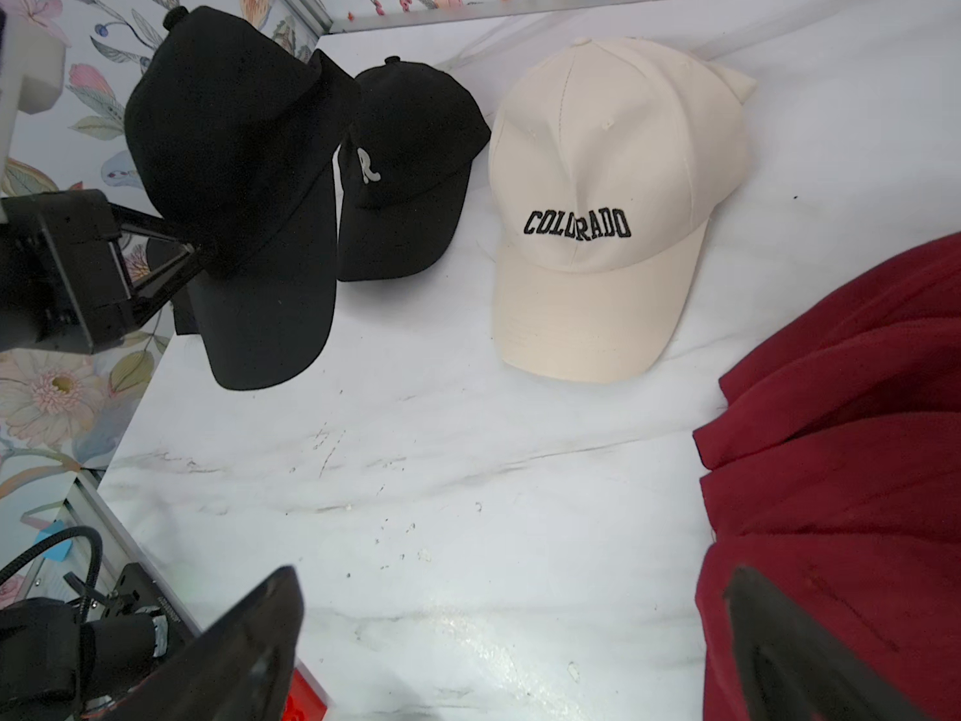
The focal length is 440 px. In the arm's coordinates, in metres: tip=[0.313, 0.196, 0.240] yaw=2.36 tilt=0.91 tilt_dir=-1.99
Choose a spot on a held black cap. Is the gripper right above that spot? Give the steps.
Held black cap: pixel (227, 143)
Spot straight below the gripper: (654, 551)
Error right in the image ≈ -0.192 m
Error up in the image ≈ 0.207 m
Image right, in the arm's axes = (cos(yaw), sin(yaw)) = (cos(2.36), sin(2.36)) = (-0.710, 0.704)
Image up, in the arm's axes = (-sin(yaw), cos(yaw)) = (-0.704, -0.710)
Move = error right × image right + error up × image up = -0.192 × (-0.710, 0.704) + 0.207 × (-0.704, -0.710) = (-0.009, -0.282) m
New position = tip + move = (0.313, 0.196) + (-0.009, -0.282) = (0.304, -0.086) m
Length of the move = √((-0.009)² + (-0.282)²) = 0.282 m
Lined up (within 0.02 m)? 0.282 ≥ 0.02, so no
